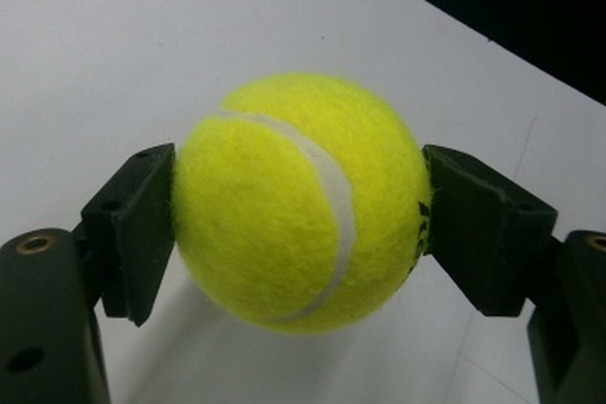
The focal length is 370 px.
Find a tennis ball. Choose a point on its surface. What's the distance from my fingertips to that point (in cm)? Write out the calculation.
Where the fingertips would meet: pixel (290, 186), depth ≈ 10.8 cm
Tennis ball: pixel (302, 186), depth ≈ 7.8 cm
Ahead = object depth - fingertip depth = 7.8 - 10.8 = -3.0 cm
Right of the fingertips ≈ 0.1 cm
Down from the fingertips ≈ 0.1 cm
Straight-line distance = √(ahead² + right² + down²) = √((-3.0)² + 0.1² + 0.1²) = 3.0 cm
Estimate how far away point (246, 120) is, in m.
0.085
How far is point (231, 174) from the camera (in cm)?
8.2
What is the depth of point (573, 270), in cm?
6.7
